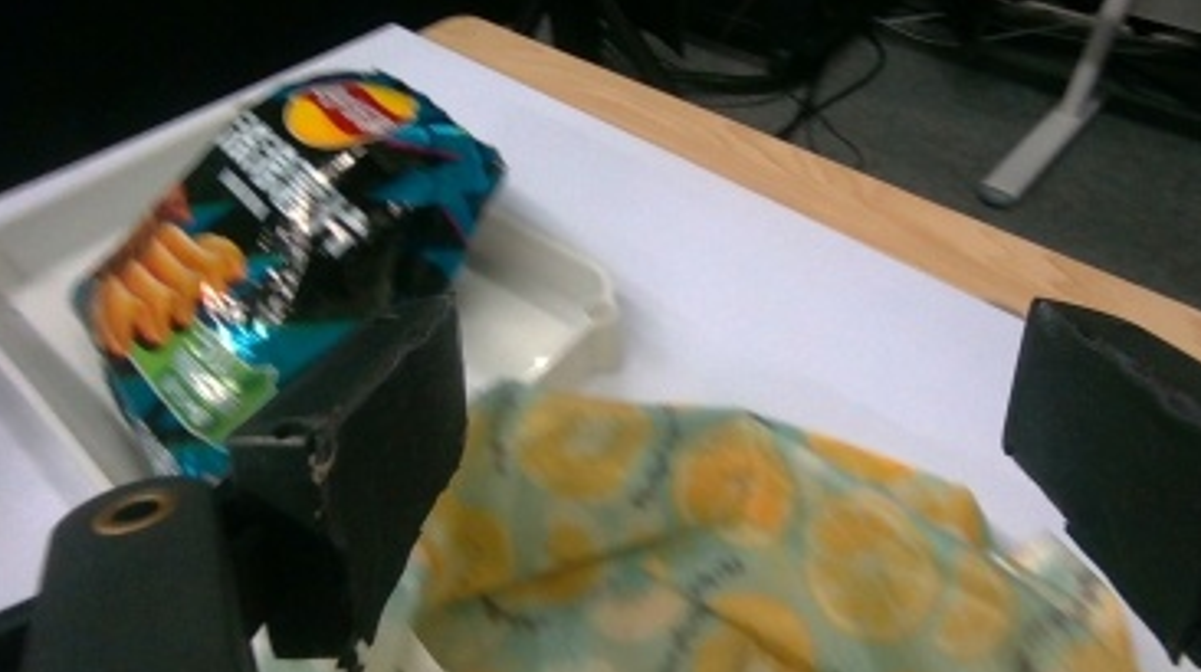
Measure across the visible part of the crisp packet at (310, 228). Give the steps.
True span ≈ 18.5 cm
Endpoints: (111, 393), (448, 115)
Span in the image = √((448 - 111)² + (393 - 115)²) = 437 px
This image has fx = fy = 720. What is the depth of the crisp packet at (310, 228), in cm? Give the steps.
Depth = focal length × true span / span in the image = 720 × 18.5 / 437 = 30.5 cm
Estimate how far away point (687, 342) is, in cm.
36.4
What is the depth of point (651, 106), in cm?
55.0
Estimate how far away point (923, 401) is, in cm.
33.3
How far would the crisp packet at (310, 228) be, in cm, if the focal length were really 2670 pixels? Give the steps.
Depth = focal length × true span / span in the image = 2670 × 18.5 / 437 = 113.0 cm
